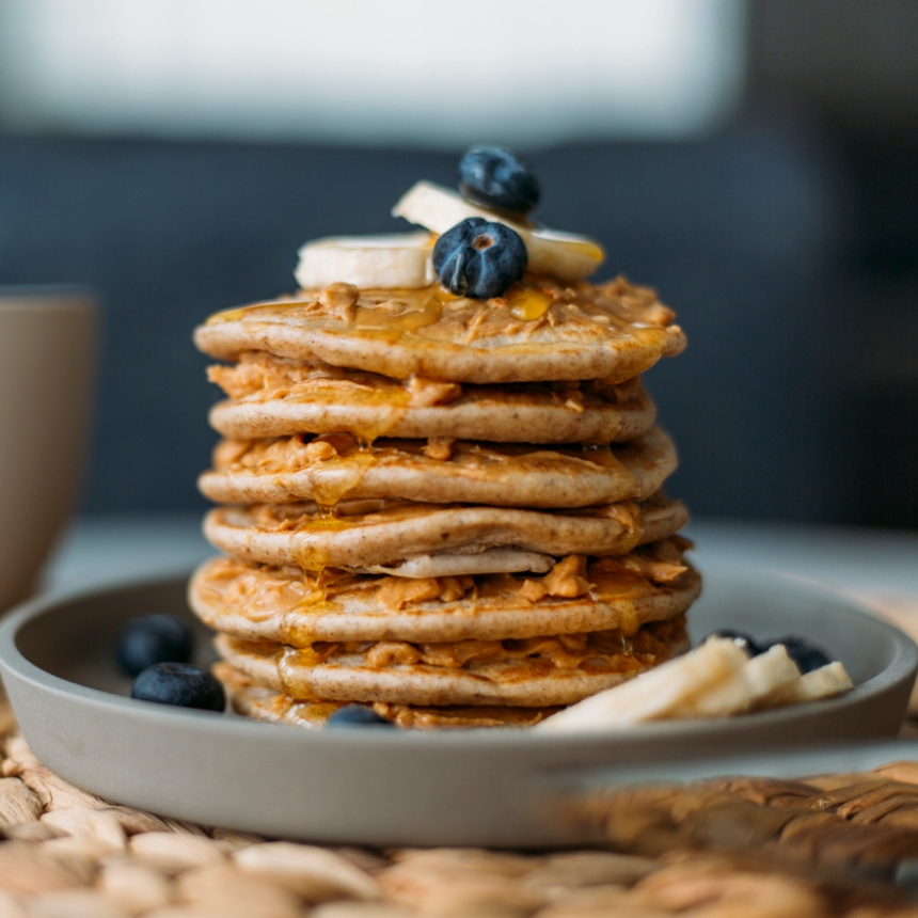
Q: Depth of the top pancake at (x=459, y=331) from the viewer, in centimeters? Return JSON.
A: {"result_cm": 32.3}
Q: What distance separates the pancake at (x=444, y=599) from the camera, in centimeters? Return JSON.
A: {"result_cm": 32.2}
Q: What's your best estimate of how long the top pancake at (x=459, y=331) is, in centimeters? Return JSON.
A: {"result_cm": 9.0}
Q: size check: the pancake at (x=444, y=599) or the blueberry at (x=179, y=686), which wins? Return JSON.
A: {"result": "pancake"}
